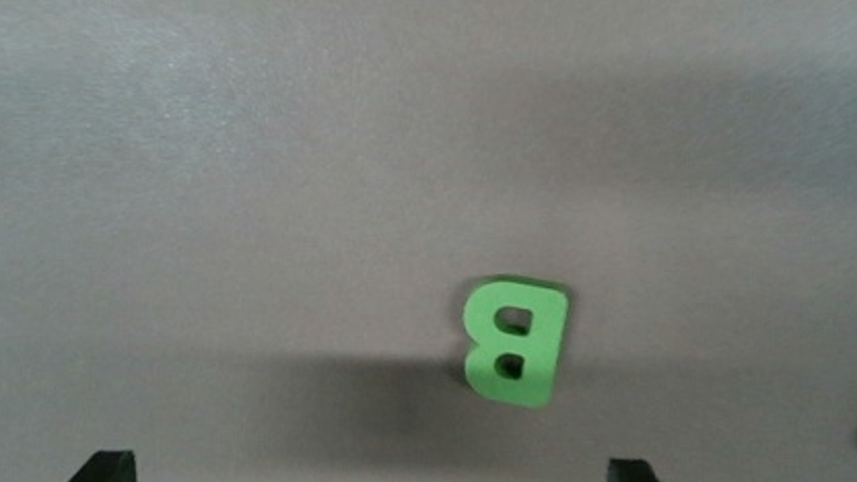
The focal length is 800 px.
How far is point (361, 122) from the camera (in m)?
0.207
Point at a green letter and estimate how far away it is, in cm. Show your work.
Pixel: (513, 351)
Endpoints: (498, 401), (521, 281)
Size in pixels = √((521 - 498)² + (401 - 281)²) = 122 px
Physical size ≈ 3.2 cm
Depth = focal length × physical size / size in pixels = 800 × 3.2 / 122 = 21.0 cm
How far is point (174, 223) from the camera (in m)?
0.214
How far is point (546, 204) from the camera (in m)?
0.205
